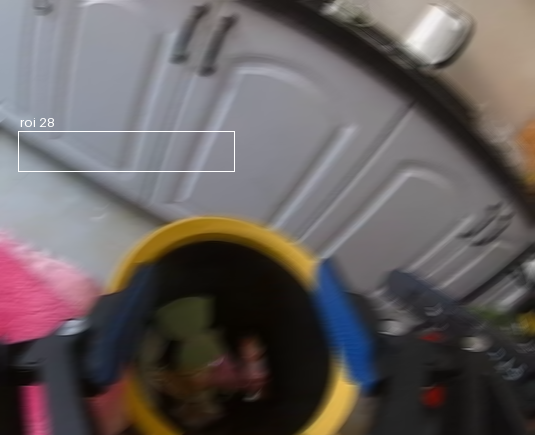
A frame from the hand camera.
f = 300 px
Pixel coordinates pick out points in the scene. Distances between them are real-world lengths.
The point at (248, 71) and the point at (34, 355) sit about 56 cm from each other.
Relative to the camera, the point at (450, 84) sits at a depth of 92 cm.
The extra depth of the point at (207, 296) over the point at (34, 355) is 37 cm.
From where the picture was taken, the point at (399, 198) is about 64 cm away.
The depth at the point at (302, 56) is 48 cm.
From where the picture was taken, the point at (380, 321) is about 9 cm away.
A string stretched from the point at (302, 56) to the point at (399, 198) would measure 38 cm.
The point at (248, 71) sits 52 cm from the camera.
